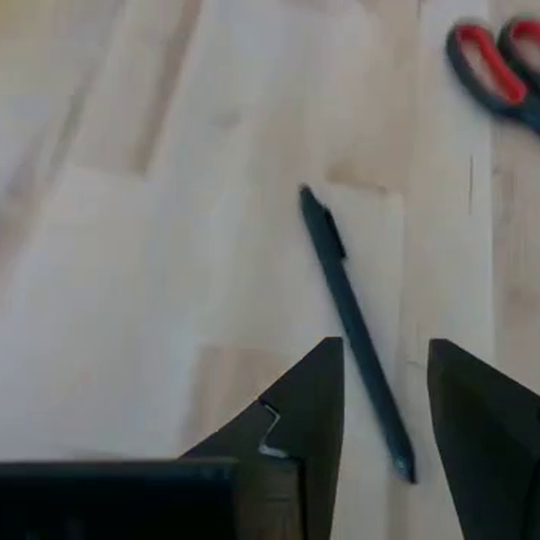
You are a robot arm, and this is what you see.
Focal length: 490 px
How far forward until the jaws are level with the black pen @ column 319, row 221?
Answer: 5.3 inches.
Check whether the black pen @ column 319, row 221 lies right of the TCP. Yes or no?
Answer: No.
